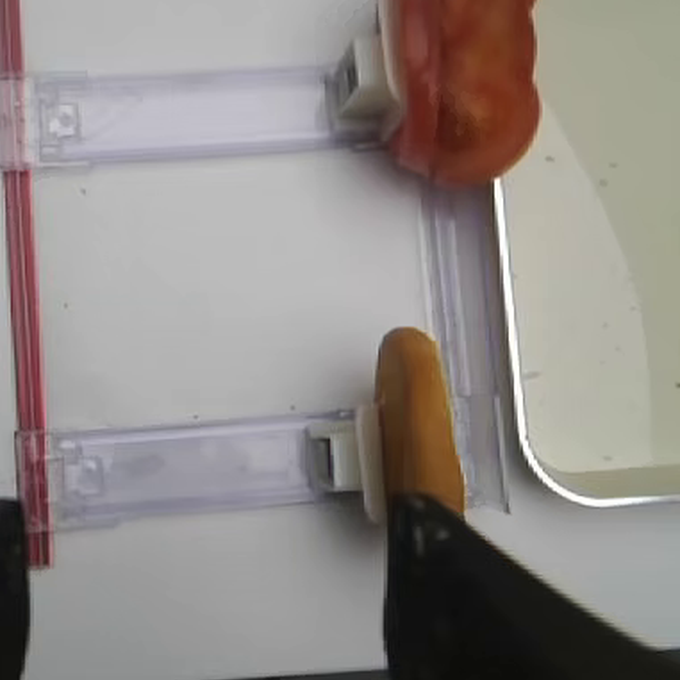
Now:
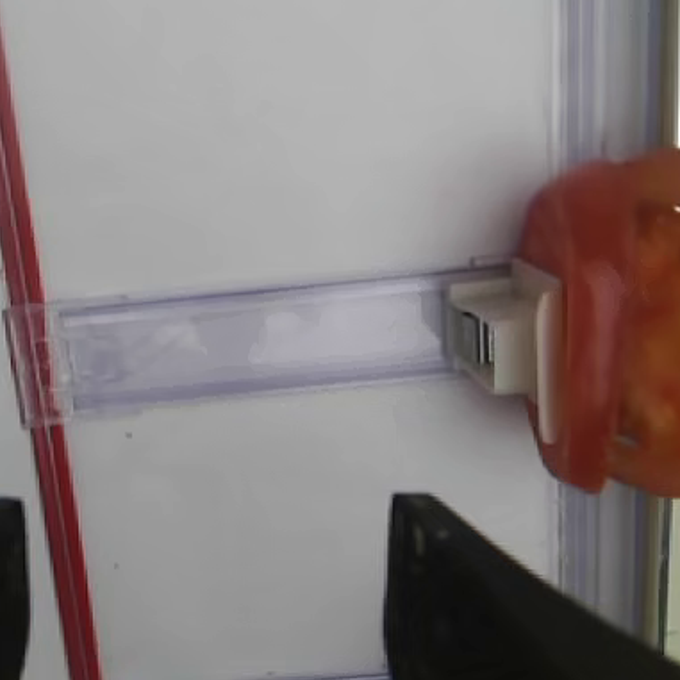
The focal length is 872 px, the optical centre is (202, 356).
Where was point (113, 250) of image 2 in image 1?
[81, 40]
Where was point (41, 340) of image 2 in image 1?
[20, 106]
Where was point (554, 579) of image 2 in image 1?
[428, 323]
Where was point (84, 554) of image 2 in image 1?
[40, 292]
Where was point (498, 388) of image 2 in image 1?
[362, 83]
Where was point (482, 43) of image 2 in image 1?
out of view
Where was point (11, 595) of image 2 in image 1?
on the gripper
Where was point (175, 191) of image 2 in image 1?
[130, 0]
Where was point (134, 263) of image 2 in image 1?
[96, 50]
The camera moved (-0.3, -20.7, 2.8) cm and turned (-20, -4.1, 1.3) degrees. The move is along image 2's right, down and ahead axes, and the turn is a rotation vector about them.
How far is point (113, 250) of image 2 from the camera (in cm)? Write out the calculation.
Same point in image 1: (81, 40)
Lens distortion: small
Without the rotation = (81, 40) rotated by (20, 4.1, -1.3) degrees = (112, -365)
Parallax in y = -365 − 250 = -615 px
Pixels from centre = -365 − 356 = -721 px
Depth = (focal length × move down − pixels from centre × move ahead) / parallax = (872 × (-20.7) − (-721) × 2.8) / (-615) = (-18050.4 − (-2018.8)) / (-615) = -16031.6 / (-615) = 26.1 cm
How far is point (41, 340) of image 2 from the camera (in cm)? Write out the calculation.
Same point in image 1: (20, 106)
Lens distortion: small
Without the rotation = (20, 106) rotated by (20, 4.1, -1.3) degrees = (47, -266)
Parallax in y = -266 − 340 = -606 px
Pixels from centre = -266 − 356 = -622 px
Depth = (focal length × move down − pixels from centre × move ahead) / parallax = (872 × (-20.7) − (-622) × 2.8) / (-606) = (-18050.4 − (-1741.6)) / (-606) = -16308.8 / (-606) = 26.9 cm
